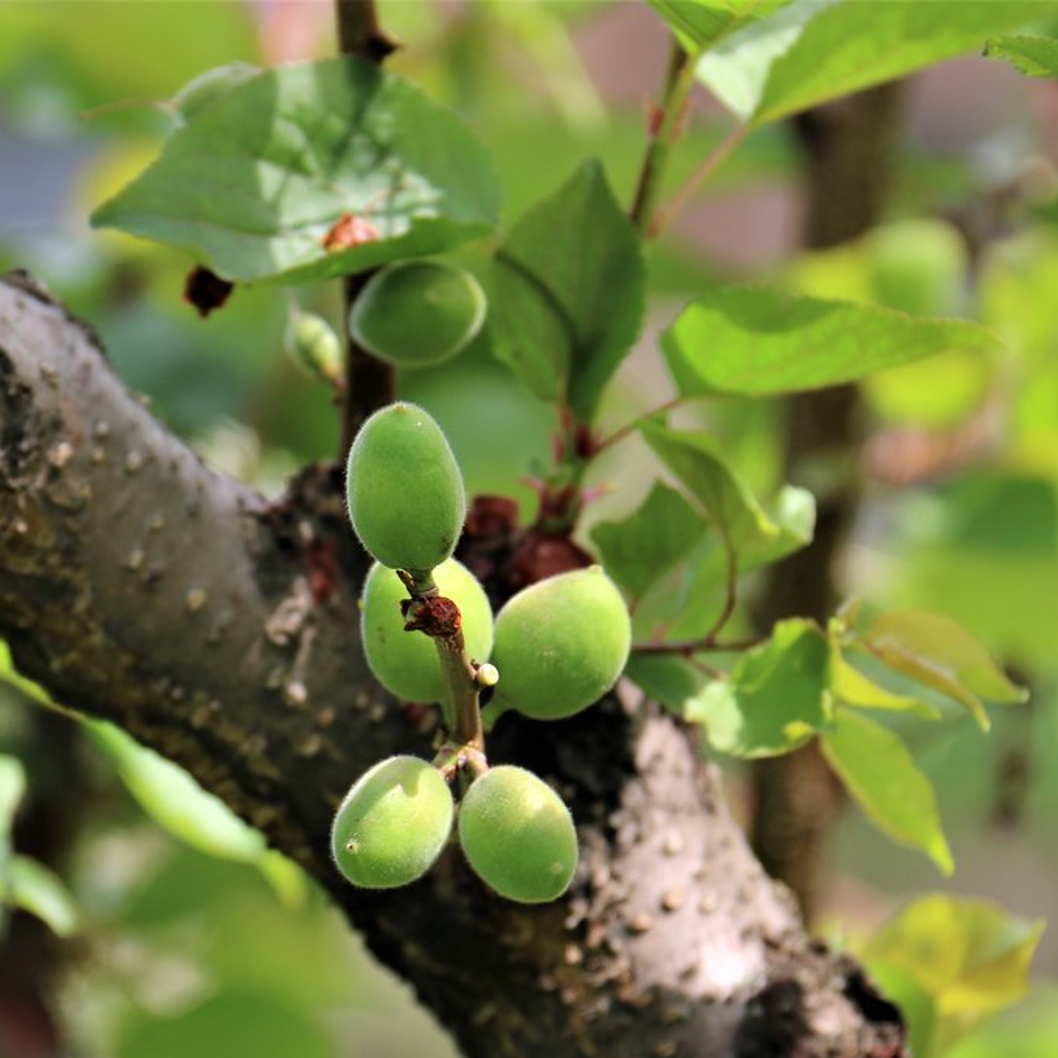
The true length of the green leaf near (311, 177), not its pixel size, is 7.3 centimeters.
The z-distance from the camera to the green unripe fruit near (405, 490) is 41.3 centimeters.
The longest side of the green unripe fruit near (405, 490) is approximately 2.6 centimeters.
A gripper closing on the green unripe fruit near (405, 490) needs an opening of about 1.8 centimeters.
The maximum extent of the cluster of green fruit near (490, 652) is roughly 7.5 centimeters.
